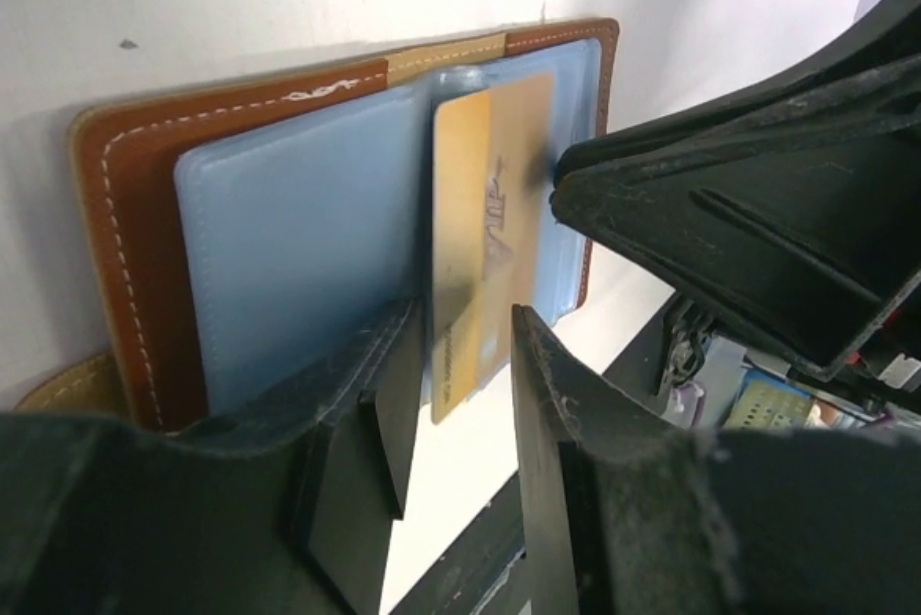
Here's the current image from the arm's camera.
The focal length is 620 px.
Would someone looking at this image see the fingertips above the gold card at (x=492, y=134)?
No
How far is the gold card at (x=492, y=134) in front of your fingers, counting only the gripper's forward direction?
1.3 inches
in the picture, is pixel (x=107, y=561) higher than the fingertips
No
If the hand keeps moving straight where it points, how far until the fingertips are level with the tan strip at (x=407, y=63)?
1.1 inches
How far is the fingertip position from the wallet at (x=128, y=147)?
3.3 inches
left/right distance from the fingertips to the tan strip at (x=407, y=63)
Left: 0.4 inches
